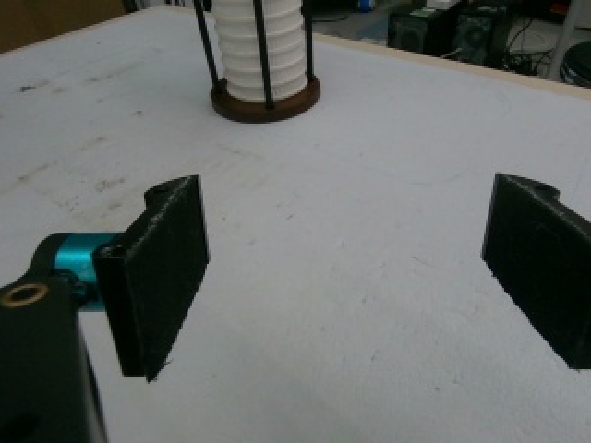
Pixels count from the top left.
Input: I'd like the distance from the camera to point (327, 344). Tell me briefly.
Output: The depth is 0.195 m.
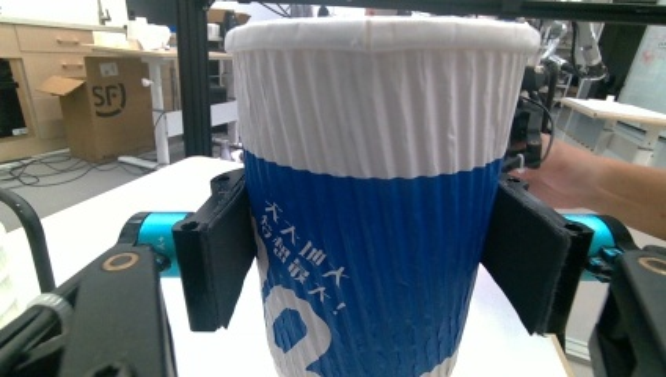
Input: I'd like the distance from the camera to point (148, 62). Tell me briefly.
Output: The depth is 1.924 m.
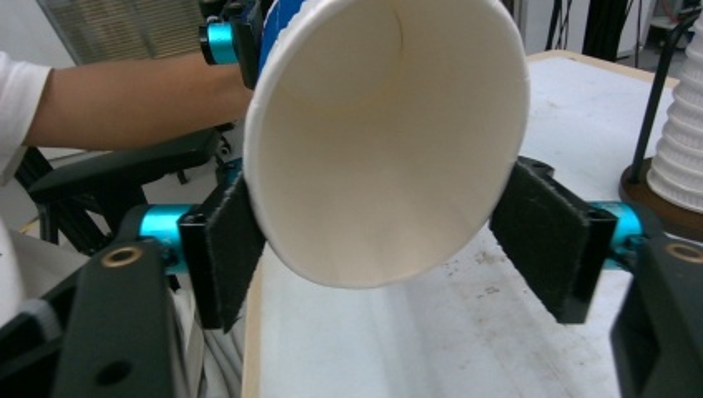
Input: I'd like the distance from the camera to point (612, 292). Tell me briefly.
Output: The depth is 0.226 m.
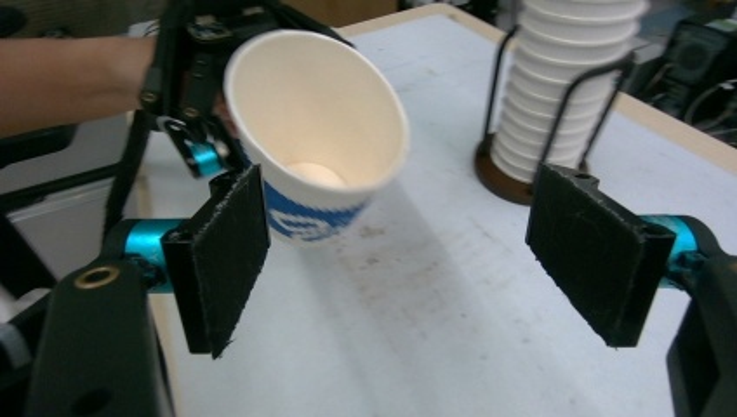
Input: I'd like the distance from the camera to point (106, 59). Tell me briefly.
Output: The depth is 0.276 m.
